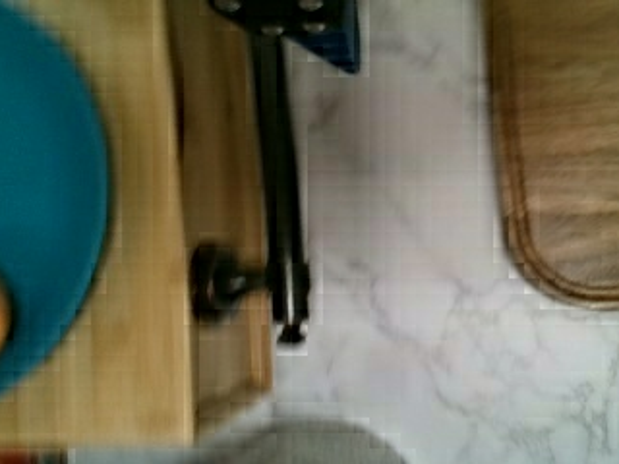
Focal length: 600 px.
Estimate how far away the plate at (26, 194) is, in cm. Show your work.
Actual size ≈ 17.1 cm
Opposite edges: (38, 28), (38, 364)
Size in pixels = 364 - 28 = 336 px
Distance = focal length * actual size / size in pixels = 600 * 17.1 / 336 = 30.5 cm
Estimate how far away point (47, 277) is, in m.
0.305
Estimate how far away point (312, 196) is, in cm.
43.3
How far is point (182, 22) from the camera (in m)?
0.348
